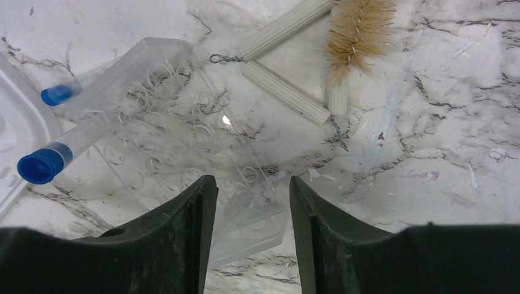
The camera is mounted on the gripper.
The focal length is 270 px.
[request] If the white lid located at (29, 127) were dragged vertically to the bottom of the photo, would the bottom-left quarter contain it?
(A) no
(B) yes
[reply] B
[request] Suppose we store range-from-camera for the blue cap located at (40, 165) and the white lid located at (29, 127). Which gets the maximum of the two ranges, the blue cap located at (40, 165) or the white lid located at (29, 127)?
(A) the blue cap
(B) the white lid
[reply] B
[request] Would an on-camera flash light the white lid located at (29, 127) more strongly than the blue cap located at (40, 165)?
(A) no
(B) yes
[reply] A
